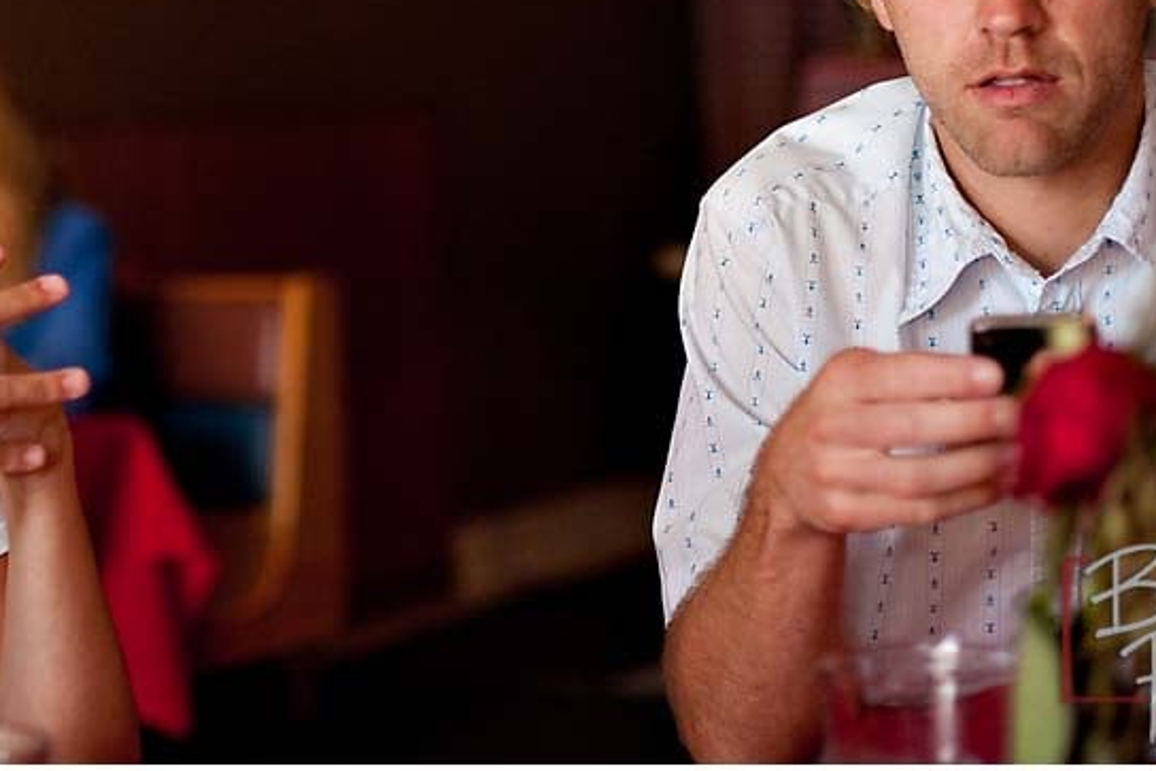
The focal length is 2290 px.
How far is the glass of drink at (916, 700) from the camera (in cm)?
97.1
